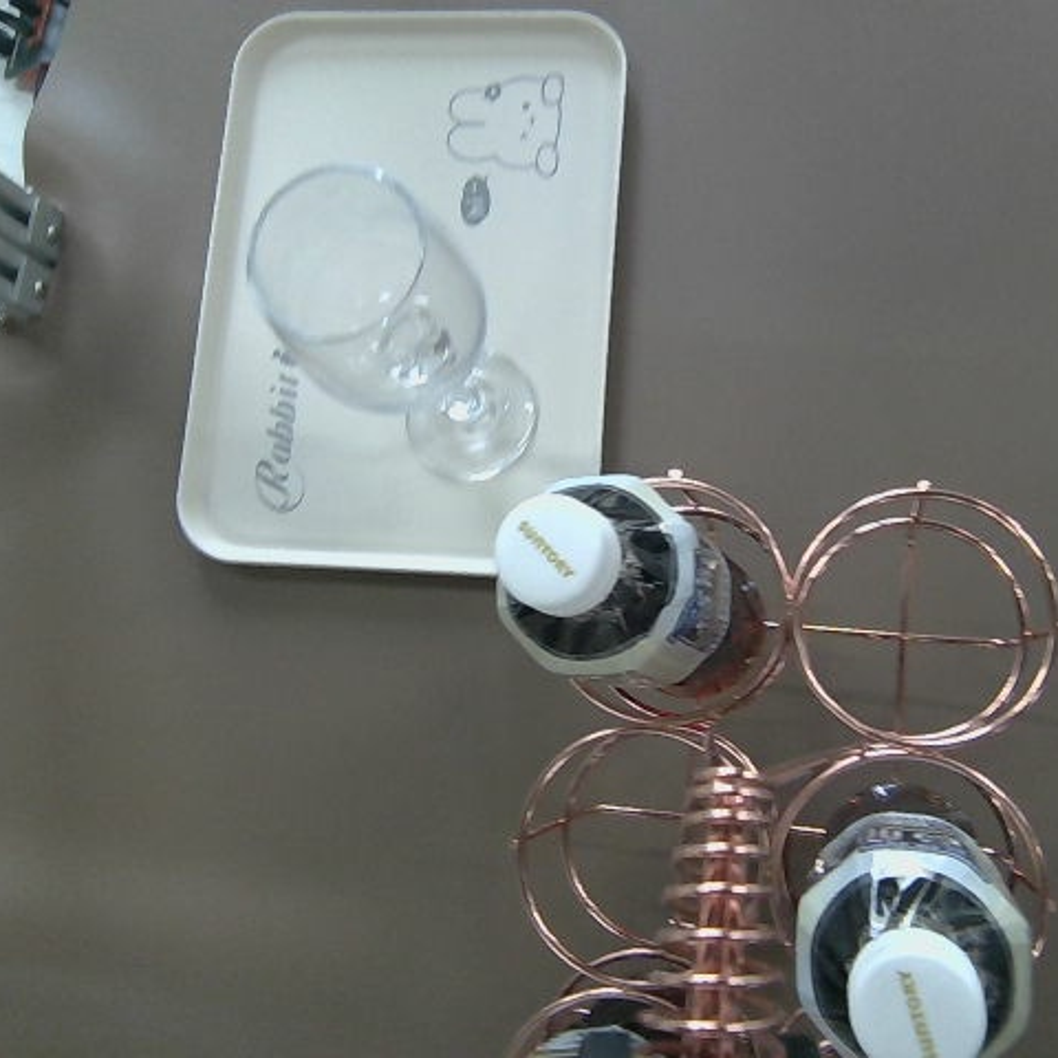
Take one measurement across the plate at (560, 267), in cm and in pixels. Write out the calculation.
True size ≈ 21.0 cm
Opposite edges: (206, 276), (611, 301)
Apparent size = √((611 - 206)² + (301 - 276)²) = 406 px
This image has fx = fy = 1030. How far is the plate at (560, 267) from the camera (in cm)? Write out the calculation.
Depth = focal length · true size / apparent size = 1030 · 21.0 / 406 = 53.3 cm
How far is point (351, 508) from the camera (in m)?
0.514
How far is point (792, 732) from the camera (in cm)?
48.3
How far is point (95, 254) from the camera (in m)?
0.542
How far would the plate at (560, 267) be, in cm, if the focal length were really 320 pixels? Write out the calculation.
Depth = focal length · true size / apparent size = 320 · 21.0 / 406 = 16.6 cm
